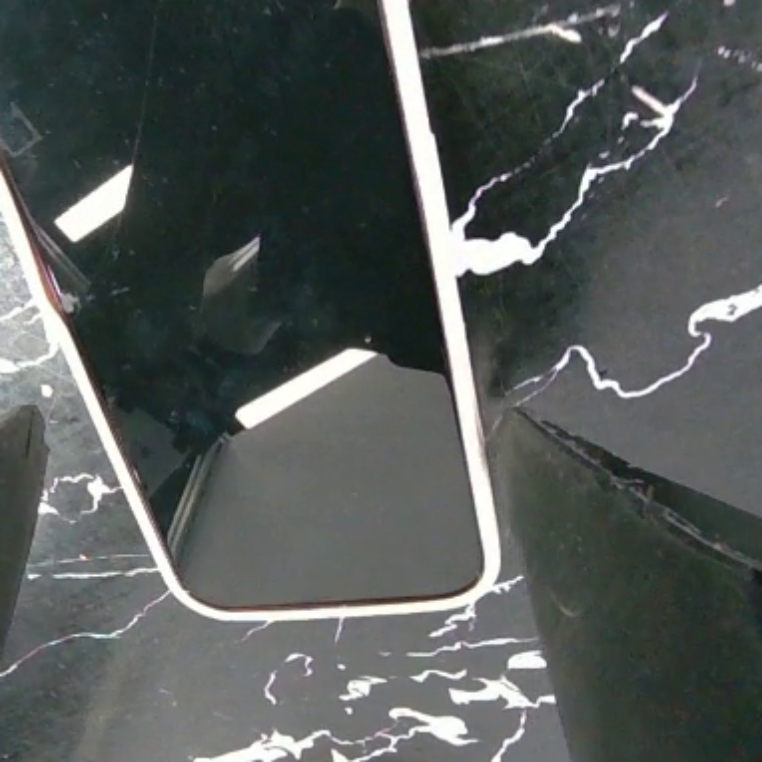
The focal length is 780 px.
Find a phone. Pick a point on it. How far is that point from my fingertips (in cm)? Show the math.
Where the fingertips would meet: pixel (267, 419), depth ≈ 14.9 cm
Phone: pixel (174, 40), depth ≈ 12.3 cm
Forward = object depth − fingertip depth = 12.3 − 14.9 = -2.6 cm
Right of the fingertips ≈ -1.4 cm
Down from the fingertips ≈ -6.3 cm
Distance = √(forward² + right² + down²) = √((-2.6)² + (-1.4)² + (-6.3)²) = 7.0 cm
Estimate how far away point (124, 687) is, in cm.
22.0
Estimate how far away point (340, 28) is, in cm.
11.8
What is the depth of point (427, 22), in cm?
12.6
